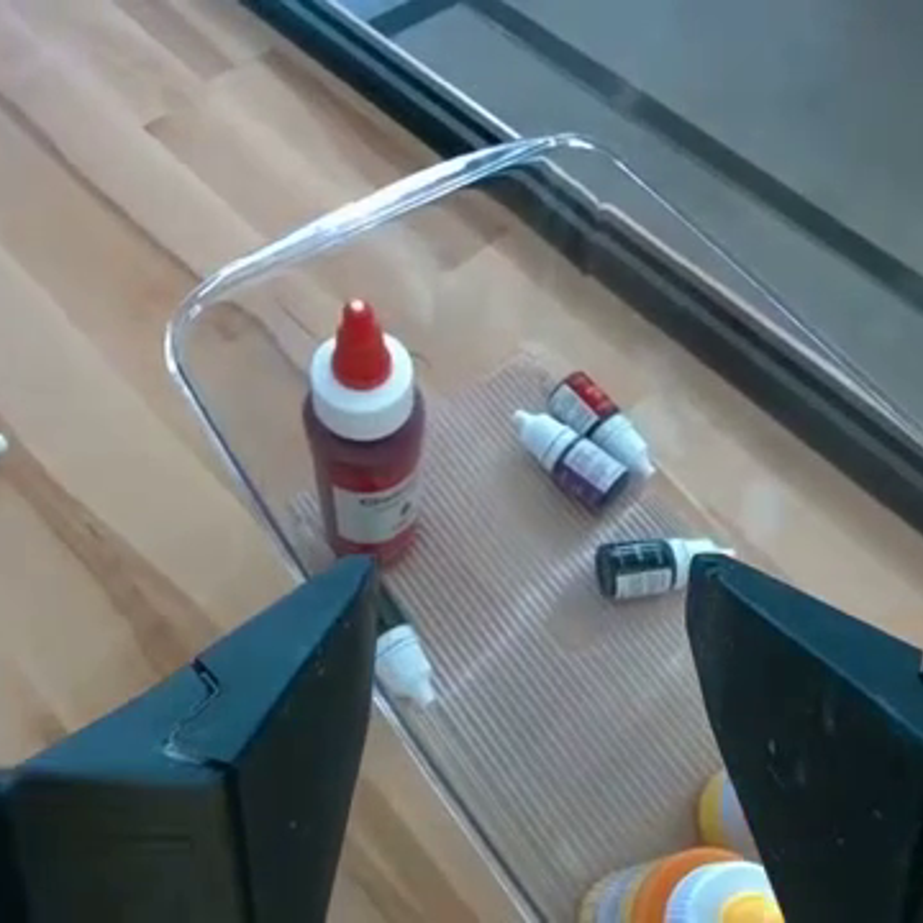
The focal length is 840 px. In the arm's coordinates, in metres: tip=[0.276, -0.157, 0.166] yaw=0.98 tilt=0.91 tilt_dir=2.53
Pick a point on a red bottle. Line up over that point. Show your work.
Red bottle: pixel (365, 406)
Going straight down, the gripper lands at: (490, 816)
Offset right in the picture ≈ -0.036 m
Offset up in the picture ≈ 0.084 m
Picture right, in the arm's axes = (cos(yaw), sin(yaw)) = (cos(0.98), sin(0.98)) = (0.557, 0.830)
Picture up, in the arm's axes = (-sin(yaw), cos(yaw)) = (-0.830, 0.557)
Move = offset right · picture right + offset up · picture up = -0.036 · (0.557, 0.830) + 0.084 · (-0.830, 0.557) = (-0.090, 0.017) m
New position = tip + move = (0.276, -0.157) + (-0.090, 0.017) = (0.186, -0.140) m
Length of the move = √((-0.090)² + 0.017²) = 0.092 m
Lined up to begin with (within 0.02 m)? 0.092 ≥ 0.02, so no
